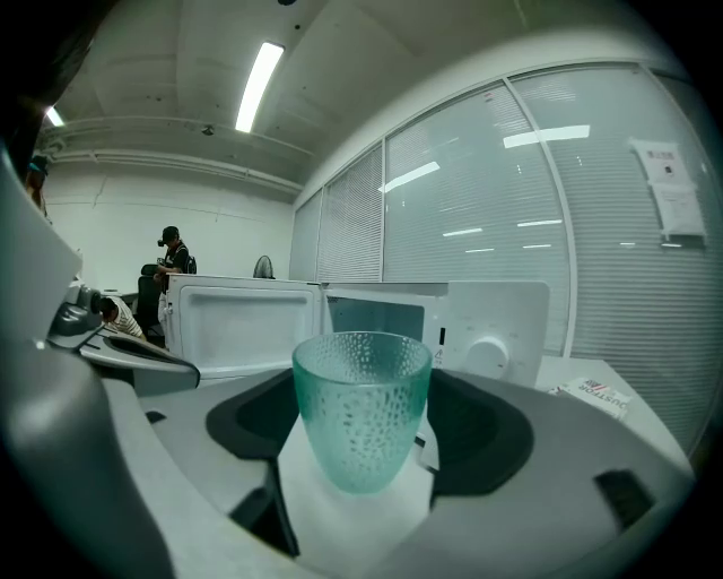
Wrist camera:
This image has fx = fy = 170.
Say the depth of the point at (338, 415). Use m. It's about 0.061 m away.
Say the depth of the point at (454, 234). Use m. It's about 0.845 m away.
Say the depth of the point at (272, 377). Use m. It's about 0.069 m away.
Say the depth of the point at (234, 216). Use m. It's about 2.374 m away.
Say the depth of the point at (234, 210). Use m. It's about 2.368 m away.
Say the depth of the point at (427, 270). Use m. It's about 0.968 m away.
